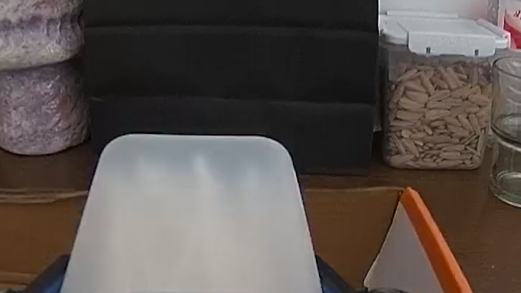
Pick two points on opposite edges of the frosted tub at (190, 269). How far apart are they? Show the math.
True size: about 5.4 cm
Opposite edges: (64, 277), (319, 279)
Size in pixels = sqrt((319 - 64)^2 + (279 - 277)^2) = 255 px
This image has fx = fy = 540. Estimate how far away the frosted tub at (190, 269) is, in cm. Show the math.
Depth = focal length * true size / size in pixels = 540 * 5.4 / 255 = 11.4 cm
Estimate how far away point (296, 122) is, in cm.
44.7
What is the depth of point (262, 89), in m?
0.45
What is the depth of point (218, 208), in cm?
12.8
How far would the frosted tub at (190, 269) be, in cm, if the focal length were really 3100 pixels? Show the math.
Depth = focal length * true size / size in pixels = 3100 * 5.4 / 255 = 65.6 cm
